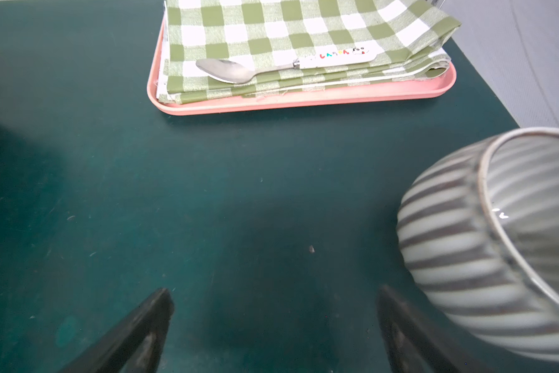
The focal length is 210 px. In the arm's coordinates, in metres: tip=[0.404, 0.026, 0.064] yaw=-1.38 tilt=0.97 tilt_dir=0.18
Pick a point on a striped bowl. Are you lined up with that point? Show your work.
Striped bowl: pixel (482, 212)
Going straight down, the gripper lands at: (266, 304)
Error right in the picture ≈ 0.094 m
Error up in the picture ≈ 0.033 m
Picture right, in the arm's axes = (cos(yaw), sin(yaw)) = (cos(-1.38), sin(-1.38)) = (0.190, -0.982)
Picture up, in the arm's axes = (-sin(yaw), cos(yaw)) = (0.982, 0.190)
Move = error right × picture right + error up × picture up = 0.094 × (0.190, -0.982) + 0.033 × (0.982, 0.190) = (0.050, -0.086) m
Goal = tip + move = (0.404, 0.026) + (0.050, -0.086) = (0.454, -0.060) m
Distance to move = √(0.050² + (-0.086)²) = 0.099 m
Lined up (within 0.02 m)? 0.099 ≥ 0.02, so no
